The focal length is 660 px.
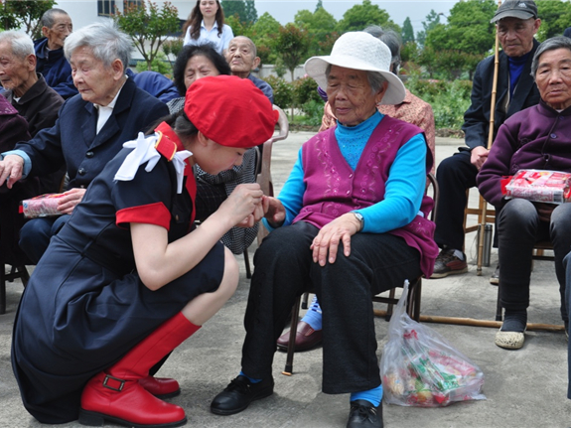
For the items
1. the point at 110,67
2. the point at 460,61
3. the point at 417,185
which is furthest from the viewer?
the point at 460,61

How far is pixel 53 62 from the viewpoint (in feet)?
19.8

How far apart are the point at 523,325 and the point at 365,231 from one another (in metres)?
1.37

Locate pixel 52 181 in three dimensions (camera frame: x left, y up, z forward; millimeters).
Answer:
(1528, 215, 4303)

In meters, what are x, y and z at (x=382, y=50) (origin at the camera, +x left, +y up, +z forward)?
(-0.44, 0.74, 2.99)

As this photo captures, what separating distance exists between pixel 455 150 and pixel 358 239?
10.9 meters

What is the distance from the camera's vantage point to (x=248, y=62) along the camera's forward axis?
5591 mm

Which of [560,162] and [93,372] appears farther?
[560,162]

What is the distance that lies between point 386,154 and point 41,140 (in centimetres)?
207

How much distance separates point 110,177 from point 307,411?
4.15 ft

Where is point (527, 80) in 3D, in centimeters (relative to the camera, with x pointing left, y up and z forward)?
(-177, 97, 483)

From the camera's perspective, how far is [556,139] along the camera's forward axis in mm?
3783

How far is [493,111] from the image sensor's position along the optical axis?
4959mm

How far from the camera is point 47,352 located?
2.43 metres

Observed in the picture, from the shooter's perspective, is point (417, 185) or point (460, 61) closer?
point (417, 185)

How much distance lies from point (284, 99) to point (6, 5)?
8.07 meters

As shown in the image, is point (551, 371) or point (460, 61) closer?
point (551, 371)

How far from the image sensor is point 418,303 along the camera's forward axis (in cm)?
346

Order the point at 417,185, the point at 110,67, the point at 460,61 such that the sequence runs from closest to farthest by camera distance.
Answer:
the point at 417,185 → the point at 110,67 → the point at 460,61

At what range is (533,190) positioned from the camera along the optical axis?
3.57m

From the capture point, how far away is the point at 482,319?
3990mm

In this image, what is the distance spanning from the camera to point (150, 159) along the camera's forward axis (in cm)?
235

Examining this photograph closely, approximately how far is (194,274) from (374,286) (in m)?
0.79
